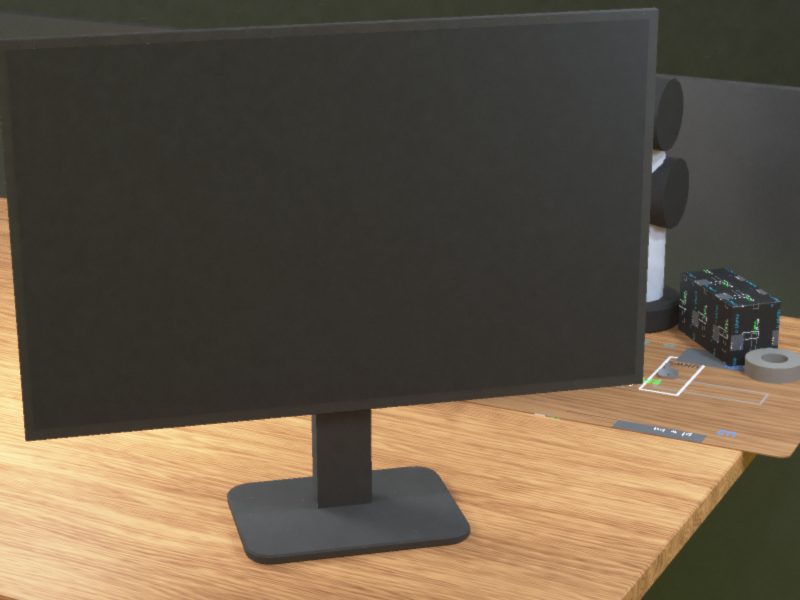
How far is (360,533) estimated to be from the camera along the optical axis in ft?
5.830

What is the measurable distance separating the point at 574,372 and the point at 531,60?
0.320m

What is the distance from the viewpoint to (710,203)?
2524 mm

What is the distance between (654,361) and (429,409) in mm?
310

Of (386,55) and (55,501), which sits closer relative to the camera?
(386,55)

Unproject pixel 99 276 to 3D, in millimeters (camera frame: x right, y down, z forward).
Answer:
(-275, -21, 1691)

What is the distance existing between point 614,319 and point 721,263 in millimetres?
754

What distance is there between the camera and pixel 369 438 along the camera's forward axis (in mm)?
1818

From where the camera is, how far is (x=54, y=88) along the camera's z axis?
1.627 metres

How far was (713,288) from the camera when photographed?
2256 mm

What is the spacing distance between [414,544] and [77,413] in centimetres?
34.2

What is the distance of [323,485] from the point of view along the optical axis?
1.823 metres

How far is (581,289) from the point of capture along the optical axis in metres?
1.809

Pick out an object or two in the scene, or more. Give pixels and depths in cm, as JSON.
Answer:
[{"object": "monitor", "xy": [328, 238], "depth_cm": 173.1}]

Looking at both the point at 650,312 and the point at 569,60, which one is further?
the point at 650,312

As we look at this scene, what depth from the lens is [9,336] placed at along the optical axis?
7.647ft

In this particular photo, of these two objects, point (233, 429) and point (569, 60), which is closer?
point (569, 60)

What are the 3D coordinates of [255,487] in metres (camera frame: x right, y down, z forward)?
(-0.147, 0.190, 1.877)
